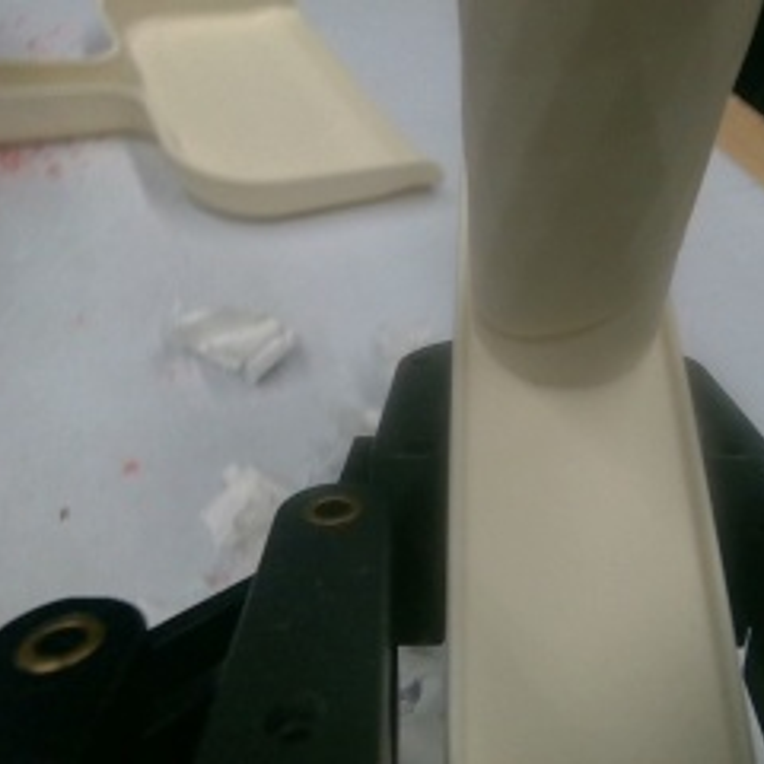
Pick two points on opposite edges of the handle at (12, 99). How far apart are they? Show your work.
Actual span ~ 2.9 cm
Edges: (12, 66), (13, 143)
Span in pixels = sqrt((13 - 12)**2 + (143 - 66)**2) = 77 px
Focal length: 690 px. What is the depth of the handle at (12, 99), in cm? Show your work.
Depth = focal length * actual span / span in pixels = 690 * 2.9 / 77 = 26.0 cm
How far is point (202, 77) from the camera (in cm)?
31.8
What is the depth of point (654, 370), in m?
0.091
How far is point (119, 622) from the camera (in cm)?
6.1
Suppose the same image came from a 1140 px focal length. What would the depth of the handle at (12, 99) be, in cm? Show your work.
Depth = focal length * actual span / span in pixels = 1140 * 2.9 / 77 = 42.9 cm
